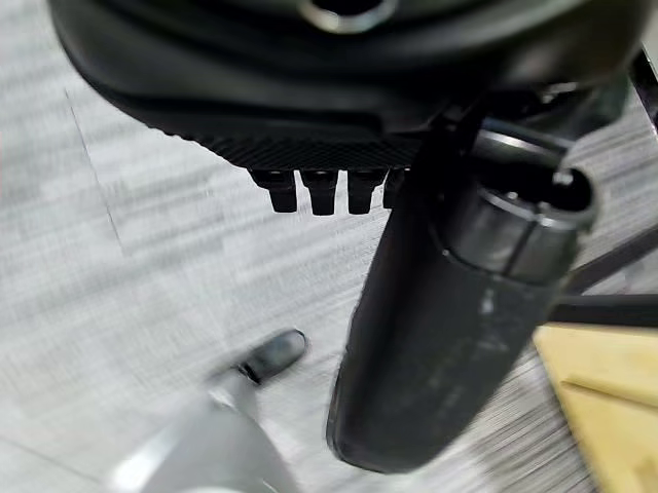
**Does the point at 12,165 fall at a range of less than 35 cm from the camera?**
no

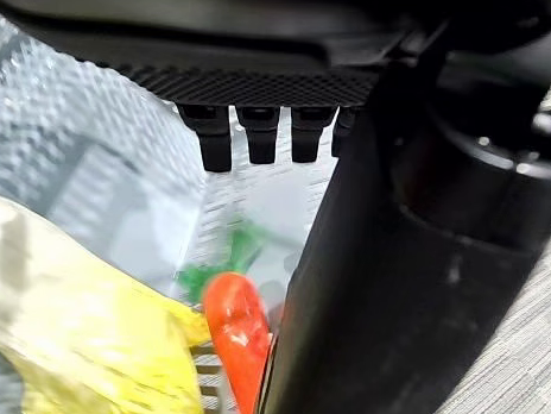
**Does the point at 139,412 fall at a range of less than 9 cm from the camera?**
no

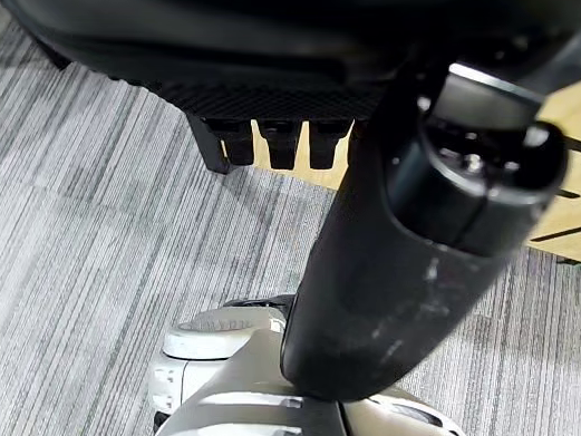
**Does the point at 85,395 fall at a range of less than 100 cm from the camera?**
yes

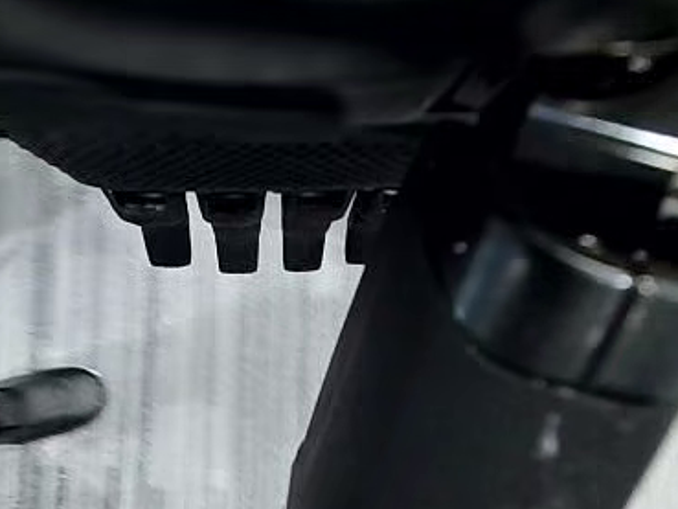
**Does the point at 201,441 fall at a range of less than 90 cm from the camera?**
yes

